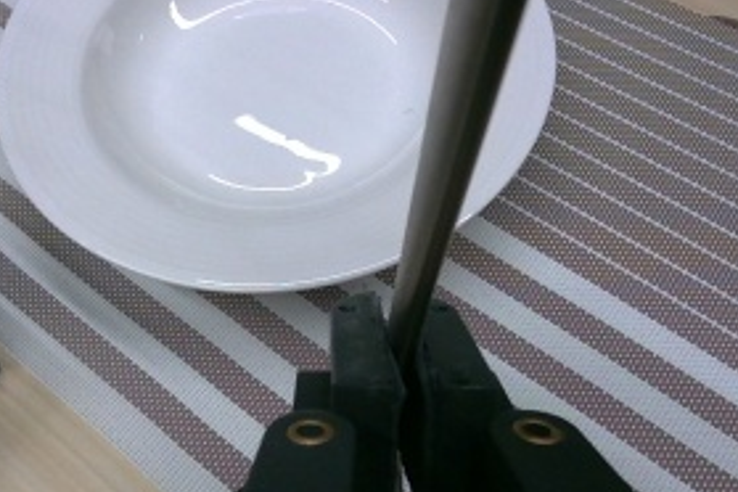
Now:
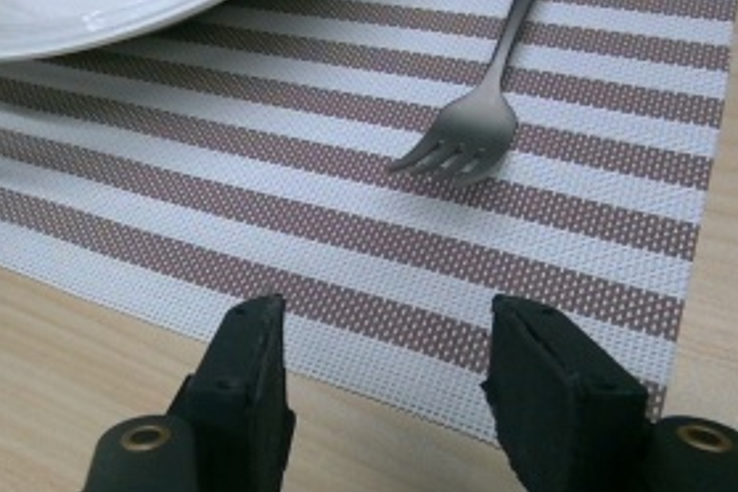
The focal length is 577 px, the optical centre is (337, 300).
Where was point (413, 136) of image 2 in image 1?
hidden
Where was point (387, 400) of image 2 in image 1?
out of view
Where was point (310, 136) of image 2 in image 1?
hidden
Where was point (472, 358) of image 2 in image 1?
out of view
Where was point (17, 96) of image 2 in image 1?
hidden
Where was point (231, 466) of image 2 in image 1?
on the gripper
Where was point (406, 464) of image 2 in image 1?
out of view
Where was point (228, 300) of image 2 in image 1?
out of view
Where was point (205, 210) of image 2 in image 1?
hidden
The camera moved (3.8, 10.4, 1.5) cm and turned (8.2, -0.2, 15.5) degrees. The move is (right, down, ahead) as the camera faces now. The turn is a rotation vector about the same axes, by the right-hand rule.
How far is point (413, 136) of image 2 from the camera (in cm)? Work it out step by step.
Match in image 1: hidden, so can't triangulate
Depth by eye ≈ 17.2 cm
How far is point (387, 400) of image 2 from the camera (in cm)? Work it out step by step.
Match in image 1: out of view, so can't triangulate
Depth by eye ≈ 13.4 cm
